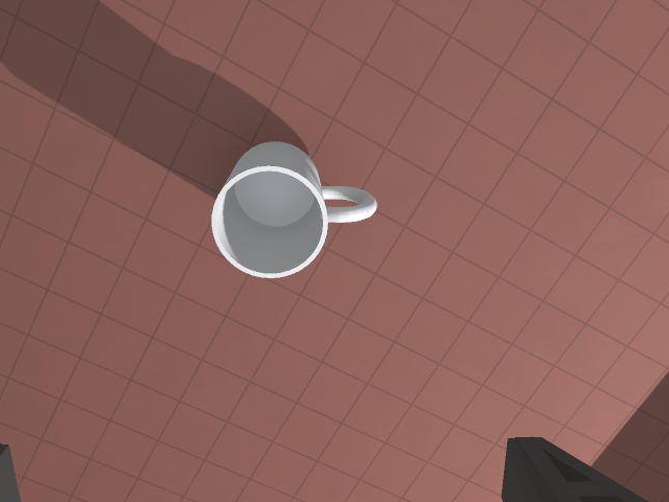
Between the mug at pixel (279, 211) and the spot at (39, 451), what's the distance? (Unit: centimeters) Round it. 32cm.
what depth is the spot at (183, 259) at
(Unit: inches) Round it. 18in.
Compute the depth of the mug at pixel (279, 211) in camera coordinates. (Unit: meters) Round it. 0.45m.
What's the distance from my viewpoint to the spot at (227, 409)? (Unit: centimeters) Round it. 51cm.
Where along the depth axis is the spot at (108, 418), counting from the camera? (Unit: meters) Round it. 0.51m.
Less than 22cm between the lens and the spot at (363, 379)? No.
